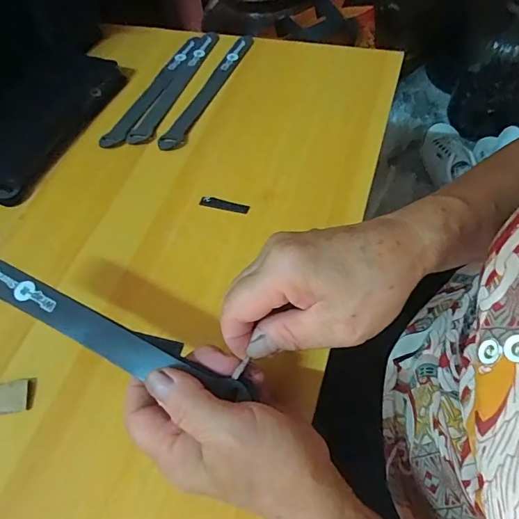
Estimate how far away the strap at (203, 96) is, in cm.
46.7
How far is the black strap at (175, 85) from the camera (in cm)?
47.9
